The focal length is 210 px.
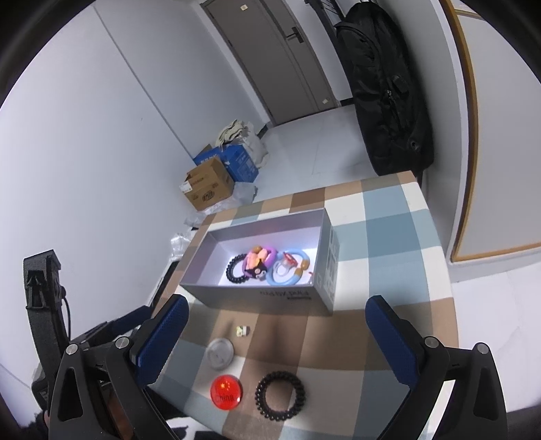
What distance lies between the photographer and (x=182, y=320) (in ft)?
0.29

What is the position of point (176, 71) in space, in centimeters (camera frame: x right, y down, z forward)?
(-76.6, -120.6, 128.0)

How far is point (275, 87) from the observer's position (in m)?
2.14

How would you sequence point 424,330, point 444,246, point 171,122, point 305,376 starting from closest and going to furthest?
point 424,330
point 305,376
point 444,246
point 171,122

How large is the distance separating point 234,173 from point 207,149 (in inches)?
15.09

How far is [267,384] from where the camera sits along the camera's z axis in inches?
6.27

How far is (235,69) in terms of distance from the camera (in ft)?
6.64

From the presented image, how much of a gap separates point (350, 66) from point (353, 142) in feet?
3.63

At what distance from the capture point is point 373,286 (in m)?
0.19

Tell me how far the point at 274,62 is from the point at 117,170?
6.544ft

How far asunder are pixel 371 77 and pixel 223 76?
210.2 cm

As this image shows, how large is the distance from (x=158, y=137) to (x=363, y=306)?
4.639ft

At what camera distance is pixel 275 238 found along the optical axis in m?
0.28

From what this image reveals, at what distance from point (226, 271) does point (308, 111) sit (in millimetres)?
2445

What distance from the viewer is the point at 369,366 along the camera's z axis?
0.14 metres

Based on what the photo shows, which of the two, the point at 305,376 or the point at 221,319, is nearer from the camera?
the point at 305,376

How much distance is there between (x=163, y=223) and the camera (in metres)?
1.14

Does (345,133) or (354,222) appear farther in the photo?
(345,133)

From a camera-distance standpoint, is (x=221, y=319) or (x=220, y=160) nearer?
(x=221, y=319)

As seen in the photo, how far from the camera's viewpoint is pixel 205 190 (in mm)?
1208

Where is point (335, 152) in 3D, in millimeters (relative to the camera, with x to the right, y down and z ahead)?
(435, -461, 1338)

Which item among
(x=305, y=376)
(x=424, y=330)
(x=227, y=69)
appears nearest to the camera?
(x=424, y=330)

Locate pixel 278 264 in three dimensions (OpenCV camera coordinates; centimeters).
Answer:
(1.1, 5.9, 27.5)
